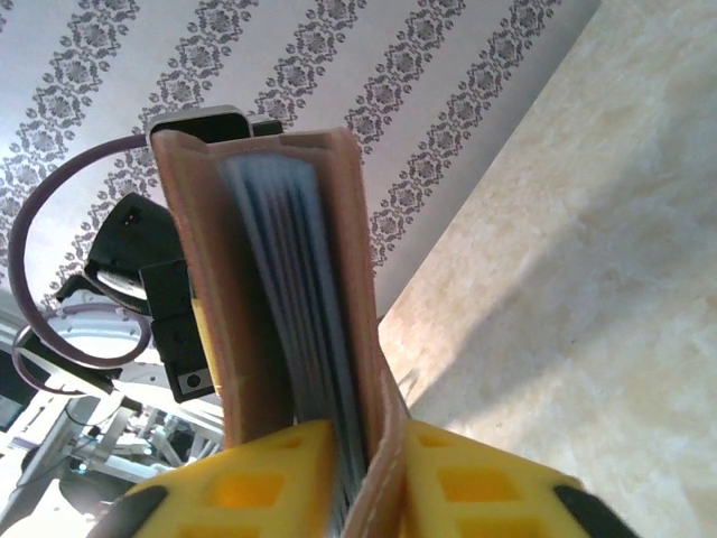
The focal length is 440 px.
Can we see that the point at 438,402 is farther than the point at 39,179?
No

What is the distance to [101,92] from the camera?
0.661 meters

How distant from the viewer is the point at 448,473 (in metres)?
0.069

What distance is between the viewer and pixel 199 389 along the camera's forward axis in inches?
8.12

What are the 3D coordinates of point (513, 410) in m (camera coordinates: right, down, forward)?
(0.147, 0.130, 0.415)

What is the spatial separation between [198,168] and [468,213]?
673mm

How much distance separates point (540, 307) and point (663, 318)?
131mm

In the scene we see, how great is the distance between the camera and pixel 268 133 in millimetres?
198

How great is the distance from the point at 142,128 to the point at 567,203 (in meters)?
0.623

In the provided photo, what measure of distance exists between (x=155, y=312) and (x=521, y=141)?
63.0 centimetres

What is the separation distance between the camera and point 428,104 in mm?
751

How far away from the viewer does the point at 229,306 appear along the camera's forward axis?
0.238ft

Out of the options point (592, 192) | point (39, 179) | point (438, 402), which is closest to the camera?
point (592, 192)

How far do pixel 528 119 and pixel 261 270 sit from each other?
72.7 cm

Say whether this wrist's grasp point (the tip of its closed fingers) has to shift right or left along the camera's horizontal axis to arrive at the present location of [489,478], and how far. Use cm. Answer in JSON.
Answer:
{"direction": "right", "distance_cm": 2.0}

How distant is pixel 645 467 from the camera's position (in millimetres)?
291

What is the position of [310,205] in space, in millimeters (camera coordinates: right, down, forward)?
(-8, -11, 74)

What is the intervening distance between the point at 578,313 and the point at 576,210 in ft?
0.446

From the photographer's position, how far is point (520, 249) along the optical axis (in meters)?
0.537

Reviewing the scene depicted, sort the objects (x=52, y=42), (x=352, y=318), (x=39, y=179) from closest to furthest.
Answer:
(x=352, y=318), (x=52, y=42), (x=39, y=179)

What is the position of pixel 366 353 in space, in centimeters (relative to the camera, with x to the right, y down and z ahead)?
(0.1, 1.4, 7.9)

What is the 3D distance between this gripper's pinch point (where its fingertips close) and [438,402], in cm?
45.5

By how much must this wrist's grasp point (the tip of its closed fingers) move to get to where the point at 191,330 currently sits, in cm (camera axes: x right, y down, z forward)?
(-7.7, -1.0, 10.8)

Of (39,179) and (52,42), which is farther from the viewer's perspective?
(39,179)

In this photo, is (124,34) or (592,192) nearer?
(592,192)

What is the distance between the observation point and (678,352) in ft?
1.022

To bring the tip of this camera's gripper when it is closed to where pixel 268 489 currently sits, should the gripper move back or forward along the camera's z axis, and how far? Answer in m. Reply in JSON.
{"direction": "back", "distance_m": 0.024}
